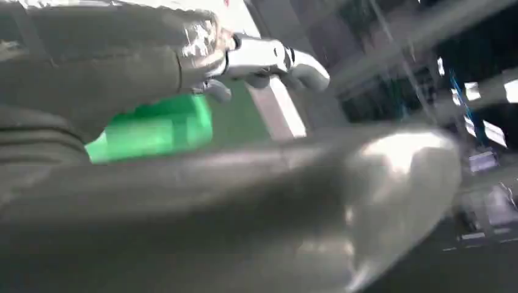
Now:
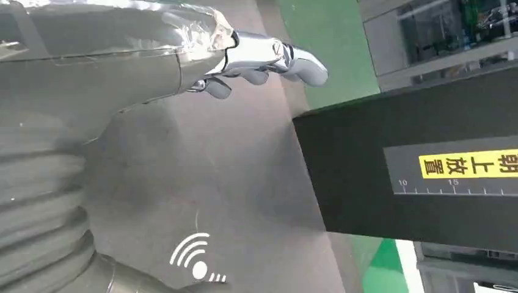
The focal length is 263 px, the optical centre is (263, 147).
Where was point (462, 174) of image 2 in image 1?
out of view
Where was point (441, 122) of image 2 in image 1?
out of view
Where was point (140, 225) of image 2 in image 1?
out of view
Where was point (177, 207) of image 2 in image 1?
out of view
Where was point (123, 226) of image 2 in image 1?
out of view
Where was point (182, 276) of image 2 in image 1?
out of view
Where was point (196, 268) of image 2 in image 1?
out of view
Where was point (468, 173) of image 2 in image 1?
out of view
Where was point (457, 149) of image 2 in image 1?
out of view
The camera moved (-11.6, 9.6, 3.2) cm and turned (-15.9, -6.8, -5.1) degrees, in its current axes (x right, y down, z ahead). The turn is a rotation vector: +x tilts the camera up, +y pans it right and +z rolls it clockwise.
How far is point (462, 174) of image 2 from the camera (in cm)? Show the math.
Match in image 1: out of view, so can't triangulate
Depth by eye ≈ 20.2 cm
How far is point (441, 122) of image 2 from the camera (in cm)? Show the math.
Match in image 1: out of view, so can't triangulate
Depth by eye ≈ 20.2 cm
